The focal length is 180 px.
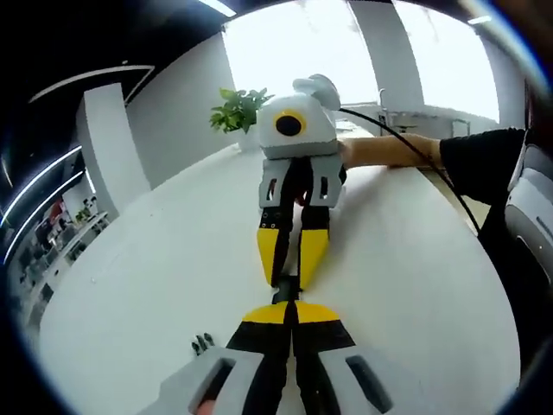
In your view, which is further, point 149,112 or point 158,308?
point 149,112

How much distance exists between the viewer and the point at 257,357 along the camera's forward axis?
55mm

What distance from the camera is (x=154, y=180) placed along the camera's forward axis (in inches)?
101.55

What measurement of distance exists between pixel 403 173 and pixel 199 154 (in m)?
2.871

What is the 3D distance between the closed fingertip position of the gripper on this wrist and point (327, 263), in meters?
0.054

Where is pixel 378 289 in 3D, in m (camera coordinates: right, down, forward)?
(0.072, 0.054, 0.121)

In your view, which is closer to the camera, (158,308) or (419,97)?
(158,308)

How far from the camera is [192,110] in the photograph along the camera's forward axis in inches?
84.20

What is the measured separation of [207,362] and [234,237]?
0.624 feet

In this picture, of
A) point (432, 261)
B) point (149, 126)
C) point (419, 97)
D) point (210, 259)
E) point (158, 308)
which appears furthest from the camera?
point (149, 126)

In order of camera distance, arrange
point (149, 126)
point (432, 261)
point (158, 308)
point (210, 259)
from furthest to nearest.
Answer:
point (149, 126), point (210, 259), point (158, 308), point (432, 261)

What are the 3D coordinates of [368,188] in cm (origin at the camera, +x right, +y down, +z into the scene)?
(12.7, -4.5, 25.7)

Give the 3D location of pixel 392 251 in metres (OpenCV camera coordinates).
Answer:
(0.099, 0.030, 0.147)

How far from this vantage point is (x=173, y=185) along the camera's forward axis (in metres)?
0.691

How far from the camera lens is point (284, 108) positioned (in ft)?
0.428

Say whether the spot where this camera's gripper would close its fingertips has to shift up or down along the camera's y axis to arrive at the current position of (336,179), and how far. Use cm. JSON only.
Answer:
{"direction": "up", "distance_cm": 8.6}

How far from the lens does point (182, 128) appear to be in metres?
2.292

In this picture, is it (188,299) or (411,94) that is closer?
(188,299)

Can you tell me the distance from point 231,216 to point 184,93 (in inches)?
115.36

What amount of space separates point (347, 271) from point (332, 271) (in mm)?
14

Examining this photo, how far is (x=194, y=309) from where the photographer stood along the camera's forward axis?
142 millimetres

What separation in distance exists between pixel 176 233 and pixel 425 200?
0.396 meters

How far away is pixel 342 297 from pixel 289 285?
1.70 inches

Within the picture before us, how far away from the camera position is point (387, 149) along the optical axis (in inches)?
10.65

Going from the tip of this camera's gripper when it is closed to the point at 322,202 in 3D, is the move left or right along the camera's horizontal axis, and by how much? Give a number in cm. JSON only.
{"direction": "right", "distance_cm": 3.4}

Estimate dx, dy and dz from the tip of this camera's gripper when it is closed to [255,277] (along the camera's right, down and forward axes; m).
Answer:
(-0.025, 0.004, 0.040)

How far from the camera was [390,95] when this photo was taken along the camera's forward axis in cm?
157.8
